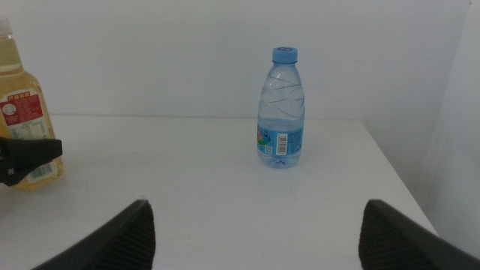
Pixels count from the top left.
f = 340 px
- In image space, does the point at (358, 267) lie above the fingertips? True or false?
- false
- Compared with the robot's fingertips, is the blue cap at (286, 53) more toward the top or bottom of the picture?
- top
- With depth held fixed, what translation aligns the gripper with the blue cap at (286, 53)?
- 5.1 centimetres to the right, 2.3 centimetres up
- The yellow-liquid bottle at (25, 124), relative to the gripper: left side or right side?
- left
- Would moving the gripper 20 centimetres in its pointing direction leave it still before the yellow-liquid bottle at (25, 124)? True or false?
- true
